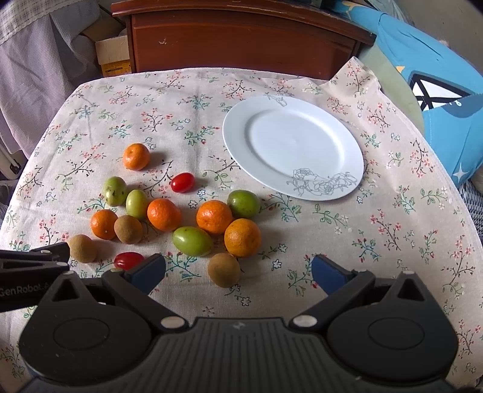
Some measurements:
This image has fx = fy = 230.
the tangerine, width
(Unit: m) Roughly is fine. 0.03
Which is nearer to the camera, would you say: the white plate or the tangerine? tangerine
For this photo, is the round green fruit located at column 243, row 204 or the brown kiwi closer to the camera? brown kiwi
open gripper how much for the oval green fruit located at column 192, row 241 (m)? Roughly is fine. 0.04
